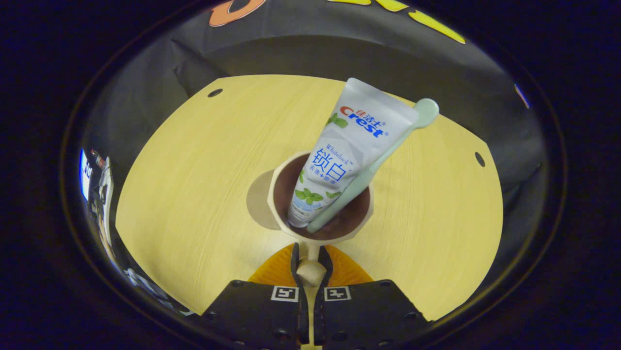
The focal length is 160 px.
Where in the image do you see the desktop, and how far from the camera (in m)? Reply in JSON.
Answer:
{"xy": [194, 194], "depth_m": 0.220}

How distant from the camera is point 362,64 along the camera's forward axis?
0.279 metres

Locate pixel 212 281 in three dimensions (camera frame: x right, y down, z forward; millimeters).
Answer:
(-154, 178, 152)

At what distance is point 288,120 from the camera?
0.292 metres

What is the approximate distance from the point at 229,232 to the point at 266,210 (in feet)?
0.226

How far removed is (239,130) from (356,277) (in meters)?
0.330

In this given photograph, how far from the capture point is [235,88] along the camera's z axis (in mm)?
384

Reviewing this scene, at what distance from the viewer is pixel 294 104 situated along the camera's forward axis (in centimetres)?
31.8

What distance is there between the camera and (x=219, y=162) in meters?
0.249

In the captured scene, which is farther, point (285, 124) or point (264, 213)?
point (285, 124)

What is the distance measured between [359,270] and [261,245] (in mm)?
145

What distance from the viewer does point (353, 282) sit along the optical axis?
0.073 metres

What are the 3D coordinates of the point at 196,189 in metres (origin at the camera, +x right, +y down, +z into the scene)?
(-0.206, 0.019, 0.224)

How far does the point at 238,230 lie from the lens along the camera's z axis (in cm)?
19.5

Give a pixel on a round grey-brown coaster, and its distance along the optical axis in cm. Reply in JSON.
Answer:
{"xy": [257, 201], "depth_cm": 21.5}

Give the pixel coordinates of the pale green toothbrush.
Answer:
[383, 155]

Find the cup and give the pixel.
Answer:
(291, 233)

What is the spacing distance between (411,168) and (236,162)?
0.308m

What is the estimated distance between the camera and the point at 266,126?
287mm

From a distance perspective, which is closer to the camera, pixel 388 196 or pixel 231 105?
pixel 388 196

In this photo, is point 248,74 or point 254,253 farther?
point 248,74

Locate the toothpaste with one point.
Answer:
[347,150]
